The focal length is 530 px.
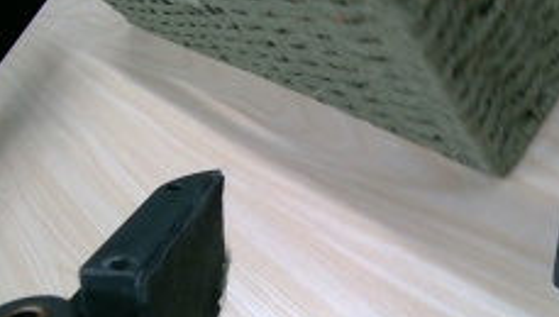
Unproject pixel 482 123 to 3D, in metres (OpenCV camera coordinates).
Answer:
(0.072, -0.013, 0.182)

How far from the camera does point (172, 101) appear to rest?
0.39m

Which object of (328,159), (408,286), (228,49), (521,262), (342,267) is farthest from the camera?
(228,49)

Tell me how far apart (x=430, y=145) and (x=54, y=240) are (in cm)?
29.4

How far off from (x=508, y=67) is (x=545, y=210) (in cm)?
5.8

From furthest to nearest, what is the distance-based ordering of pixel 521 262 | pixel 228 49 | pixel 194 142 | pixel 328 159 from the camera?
pixel 194 142, pixel 228 49, pixel 328 159, pixel 521 262

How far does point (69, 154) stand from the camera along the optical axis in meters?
0.45

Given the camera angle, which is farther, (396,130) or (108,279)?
(396,130)

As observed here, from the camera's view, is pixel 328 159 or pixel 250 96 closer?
pixel 328 159

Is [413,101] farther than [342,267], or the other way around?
[342,267]

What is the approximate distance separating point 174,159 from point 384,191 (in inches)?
6.41

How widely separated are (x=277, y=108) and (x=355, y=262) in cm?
11.5

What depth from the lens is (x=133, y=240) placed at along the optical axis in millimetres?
76

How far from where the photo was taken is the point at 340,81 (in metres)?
0.23

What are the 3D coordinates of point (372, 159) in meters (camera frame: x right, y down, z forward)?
(0.045, 0.001, 0.254)

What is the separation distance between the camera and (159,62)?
42.5 cm

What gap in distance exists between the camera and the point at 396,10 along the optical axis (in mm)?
140

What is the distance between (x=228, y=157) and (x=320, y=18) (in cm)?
15.6

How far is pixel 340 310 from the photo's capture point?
0.749ft

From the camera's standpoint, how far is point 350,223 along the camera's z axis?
0.25m

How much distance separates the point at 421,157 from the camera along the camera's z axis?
0.24 meters

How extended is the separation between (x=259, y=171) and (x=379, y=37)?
151mm

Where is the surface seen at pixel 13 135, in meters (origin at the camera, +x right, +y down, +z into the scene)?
(-0.251, -0.022, 0.535)
